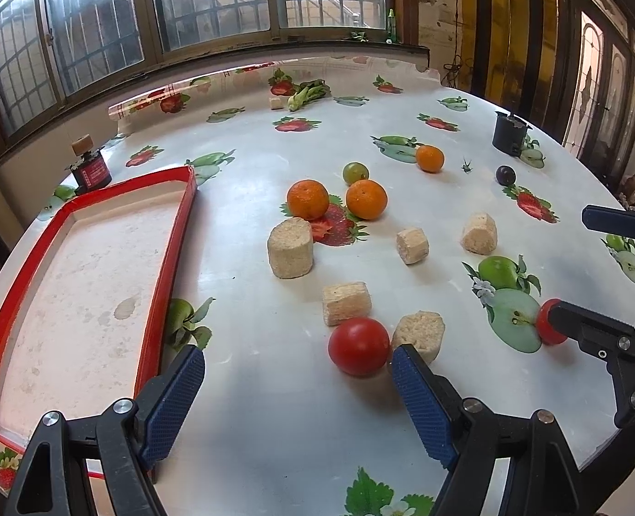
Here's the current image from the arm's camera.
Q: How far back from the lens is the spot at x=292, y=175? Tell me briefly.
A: The camera is separated from the spot at x=292, y=175 by 30.2cm.
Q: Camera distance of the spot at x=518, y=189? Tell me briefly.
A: The camera is separated from the spot at x=518, y=189 by 29.1cm.
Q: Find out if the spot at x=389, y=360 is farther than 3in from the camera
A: Yes
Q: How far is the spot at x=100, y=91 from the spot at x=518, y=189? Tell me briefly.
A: The straight-line distance between the spot at x=100, y=91 and the spot at x=518, y=189 is 178.3cm.
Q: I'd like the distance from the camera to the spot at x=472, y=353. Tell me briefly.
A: The distance between the lens and the spot at x=472, y=353 is 15.3cm.
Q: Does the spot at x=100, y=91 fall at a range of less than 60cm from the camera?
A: No
